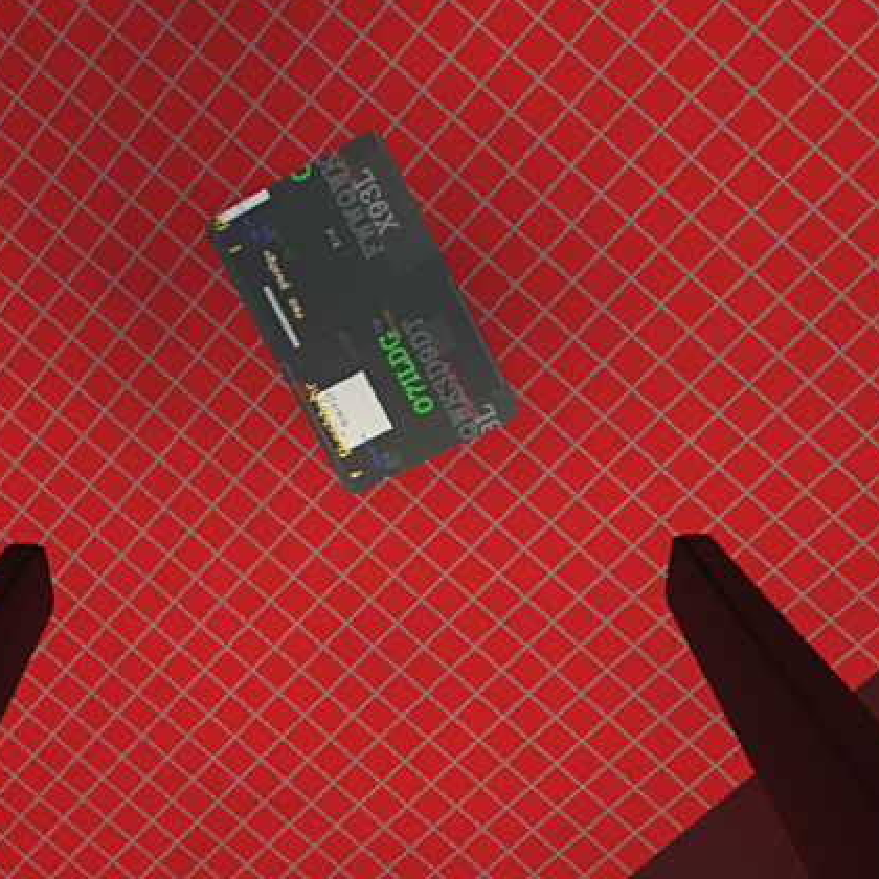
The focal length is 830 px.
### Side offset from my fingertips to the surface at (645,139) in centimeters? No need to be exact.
Approximately 7 cm right.

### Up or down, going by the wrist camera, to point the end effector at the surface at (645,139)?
Go up.

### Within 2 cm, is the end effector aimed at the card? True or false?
true

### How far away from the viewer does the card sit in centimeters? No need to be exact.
Around 23 cm.

